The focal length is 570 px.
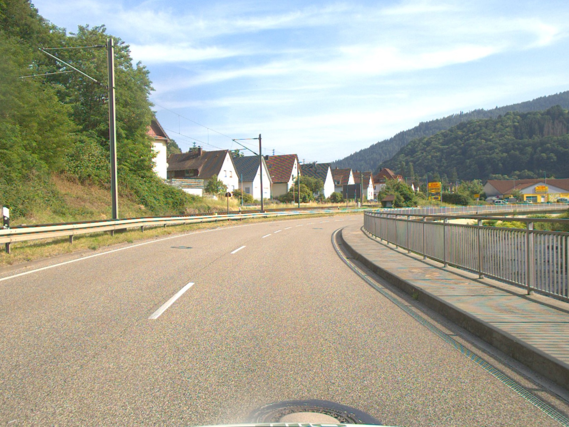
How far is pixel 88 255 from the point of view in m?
16.7

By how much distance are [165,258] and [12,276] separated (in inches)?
214

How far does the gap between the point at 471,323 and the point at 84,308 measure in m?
5.49

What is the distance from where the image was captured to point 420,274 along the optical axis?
1227cm

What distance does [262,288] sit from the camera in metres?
11.1

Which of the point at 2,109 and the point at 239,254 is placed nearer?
the point at 239,254

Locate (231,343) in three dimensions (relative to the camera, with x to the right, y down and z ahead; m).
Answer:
(-0.60, 1.40, 6.52)

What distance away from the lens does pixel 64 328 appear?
7.07 m

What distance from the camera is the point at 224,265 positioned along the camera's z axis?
49.8ft

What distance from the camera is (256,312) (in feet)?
27.9

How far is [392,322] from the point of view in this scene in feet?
26.4

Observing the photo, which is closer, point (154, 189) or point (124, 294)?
point (124, 294)

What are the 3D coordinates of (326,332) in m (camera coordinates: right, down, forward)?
(0.53, 1.43, 7.26)

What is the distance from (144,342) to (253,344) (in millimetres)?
1226

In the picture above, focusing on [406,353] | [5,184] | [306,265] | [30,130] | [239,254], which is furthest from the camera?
[30,130]

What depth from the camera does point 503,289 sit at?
9.78 m

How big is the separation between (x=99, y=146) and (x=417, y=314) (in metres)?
44.4

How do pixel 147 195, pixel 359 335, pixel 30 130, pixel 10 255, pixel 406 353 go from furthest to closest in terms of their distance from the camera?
1. pixel 147 195
2. pixel 30 130
3. pixel 10 255
4. pixel 359 335
5. pixel 406 353

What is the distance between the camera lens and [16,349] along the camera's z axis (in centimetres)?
593

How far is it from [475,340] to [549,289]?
98.4 inches

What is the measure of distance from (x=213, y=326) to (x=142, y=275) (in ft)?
18.6

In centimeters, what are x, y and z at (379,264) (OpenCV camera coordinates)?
(246, 124, 1489)

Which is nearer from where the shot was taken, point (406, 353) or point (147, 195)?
point (406, 353)
